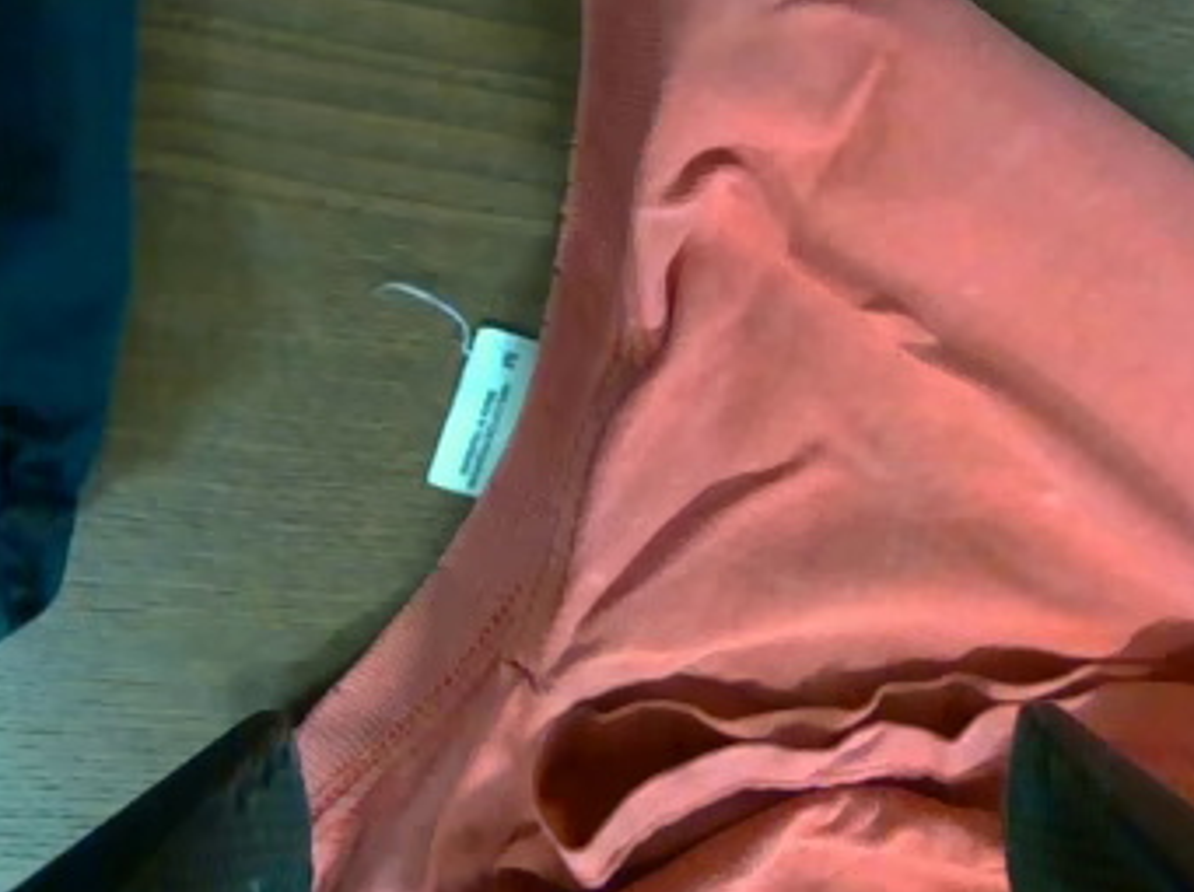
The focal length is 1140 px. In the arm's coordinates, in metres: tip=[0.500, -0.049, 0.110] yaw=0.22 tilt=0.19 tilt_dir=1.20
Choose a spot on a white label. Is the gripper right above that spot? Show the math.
White label: at (502, 362)
Spot straight below the gripper: (597, 374)
Offset right in the picture ≈ -0.016 m
Offset up in the picture ≈ 0.001 m
Picture right, in the arm's axes = (cos(yaw), sin(yaw)) = (cos(0.22), sin(0.22)) = (0.976, 0.218)
Picture up, in the arm's axes = (-sin(yaw), cos(yaw)) = (-0.218, 0.976)
Move = offset right × picture right + offset up × picture up = -0.016 × (0.976, 0.218) + 0.001 × (-0.218, 0.976) = (-0.016, -0.003) m
Goal = tip + move = (0.500, -0.049) + (-0.016, -0.003) = (0.484, -0.052) m
Length of the move = √((-0.016)² + (-0.003)²) = 0.016 m
Lined up (within 0.02 m)? 0.016 < 0.02, so yes
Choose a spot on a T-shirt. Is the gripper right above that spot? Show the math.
T-shirt: at (985, 439)
Spot straight below the gripper: (597, 374)
Offset right in the picture ≈ 0.072 m
Offset up in the picture ≈ -0.015 m
Picture right, in the arm's axes = (cos(yaw), sin(yaw)) = (cos(0.22), sin(0.22)) = (0.976, 0.218)
Picture up, in the arm's axes = (-sin(yaw), cos(yaw)) = (-0.218, 0.976)
Move = offset right × picture right + offset up × picture up = 0.072 × (0.976, 0.218) + (-0.015) × (-0.218, 0.976) = (0.074, 0.001) m
Goal = tip + move = (0.500, -0.049) + (0.074, 0.001) = (0.574, -0.048) m
Length of the move = √(0.074² + 0.001²) = 0.074 m
Lined up (within 0.02 m)? 0.074 ≥ 0.02, so no
